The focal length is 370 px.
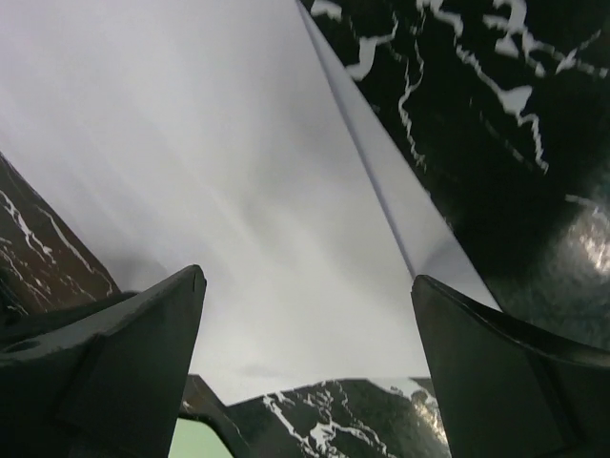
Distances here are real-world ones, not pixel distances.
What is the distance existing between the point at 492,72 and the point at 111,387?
0.131 meters

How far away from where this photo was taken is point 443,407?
0.372 ft

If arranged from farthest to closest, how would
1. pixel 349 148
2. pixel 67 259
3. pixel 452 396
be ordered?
pixel 67 259 > pixel 349 148 > pixel 452 396

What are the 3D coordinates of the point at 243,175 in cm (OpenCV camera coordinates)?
(-3.0, -2.7, 17.2)

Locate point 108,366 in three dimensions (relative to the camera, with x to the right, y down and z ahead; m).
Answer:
(-0.042, 0.028, 0.078)

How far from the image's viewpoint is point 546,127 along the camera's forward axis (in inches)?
4.38

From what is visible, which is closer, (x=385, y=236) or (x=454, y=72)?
(x=454, y=72)

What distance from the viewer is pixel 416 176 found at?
136 millimetres

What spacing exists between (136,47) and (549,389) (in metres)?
0.192

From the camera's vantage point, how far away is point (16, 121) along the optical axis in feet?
0.767

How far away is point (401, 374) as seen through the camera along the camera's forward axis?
0.184m

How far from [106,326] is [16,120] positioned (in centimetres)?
22.3

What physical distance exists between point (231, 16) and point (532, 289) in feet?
0.497

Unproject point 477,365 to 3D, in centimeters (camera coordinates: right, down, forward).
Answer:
(4.1, 3.2, 9.1)

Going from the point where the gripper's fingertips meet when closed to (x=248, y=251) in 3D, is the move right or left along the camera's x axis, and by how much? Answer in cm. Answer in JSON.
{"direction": "left", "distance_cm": 2.9}

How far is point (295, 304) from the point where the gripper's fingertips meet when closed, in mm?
49

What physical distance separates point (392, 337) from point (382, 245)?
4.9 cm

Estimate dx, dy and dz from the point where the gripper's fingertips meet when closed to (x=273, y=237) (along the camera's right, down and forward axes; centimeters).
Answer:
(-1.5, -1.7, 3.1)

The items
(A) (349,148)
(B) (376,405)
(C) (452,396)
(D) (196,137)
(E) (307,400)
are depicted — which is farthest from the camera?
(E) (307,400)

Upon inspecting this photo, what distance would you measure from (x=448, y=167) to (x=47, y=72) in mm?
213

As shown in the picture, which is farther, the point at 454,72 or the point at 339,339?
the point at 339,339

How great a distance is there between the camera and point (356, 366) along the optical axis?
0.641 ft

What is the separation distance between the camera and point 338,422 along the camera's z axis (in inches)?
8.85

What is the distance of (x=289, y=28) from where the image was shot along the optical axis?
0.434 feet

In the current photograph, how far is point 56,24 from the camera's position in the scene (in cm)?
18.1

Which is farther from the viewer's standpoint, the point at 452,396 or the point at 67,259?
the point at 67,259

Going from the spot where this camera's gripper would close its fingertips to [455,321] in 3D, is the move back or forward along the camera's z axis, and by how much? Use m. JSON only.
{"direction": "back", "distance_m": 0.045}
